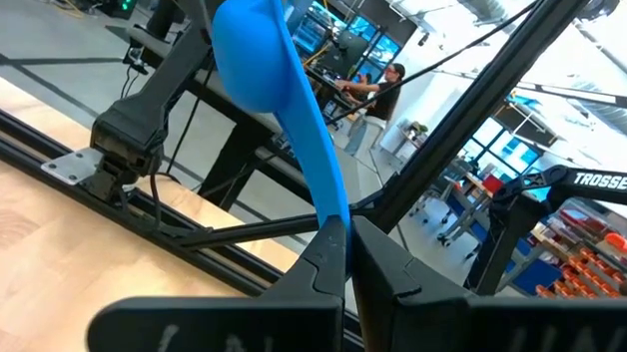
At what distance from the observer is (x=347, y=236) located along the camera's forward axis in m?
0.092

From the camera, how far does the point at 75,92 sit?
2.297 m

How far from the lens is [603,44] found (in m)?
3.035

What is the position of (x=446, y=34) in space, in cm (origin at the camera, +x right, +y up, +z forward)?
(178.2, 189.5, 431.2)

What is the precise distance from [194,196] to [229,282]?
21.4 cm

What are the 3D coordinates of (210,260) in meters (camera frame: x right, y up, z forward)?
(-0.164, -0.135, 0.511)

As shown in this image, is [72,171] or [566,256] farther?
[566,256]

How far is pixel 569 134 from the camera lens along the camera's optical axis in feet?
13.542

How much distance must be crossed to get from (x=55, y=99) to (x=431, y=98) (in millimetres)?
4291

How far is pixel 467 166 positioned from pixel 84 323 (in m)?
5.036

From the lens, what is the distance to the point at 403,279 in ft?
0.213

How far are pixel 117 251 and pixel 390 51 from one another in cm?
463.0

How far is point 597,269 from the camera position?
8.729ft

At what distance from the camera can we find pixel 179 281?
1.527ft

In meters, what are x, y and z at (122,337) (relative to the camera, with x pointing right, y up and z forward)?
(-0.022, -0.018, 0.036)

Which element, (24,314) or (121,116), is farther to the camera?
(121,116)

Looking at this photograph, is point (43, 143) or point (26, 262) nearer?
point (26, 262)

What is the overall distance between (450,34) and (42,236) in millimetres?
4856

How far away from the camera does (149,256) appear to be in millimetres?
469

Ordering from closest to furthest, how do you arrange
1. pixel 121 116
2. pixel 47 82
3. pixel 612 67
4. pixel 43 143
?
pixel 121 116 → pixel 43 143 → pixel 47 82 → pixel 612 67

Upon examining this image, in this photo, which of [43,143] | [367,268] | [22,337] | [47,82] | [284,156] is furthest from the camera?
[47,82]

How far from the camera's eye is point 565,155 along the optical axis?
4.167m
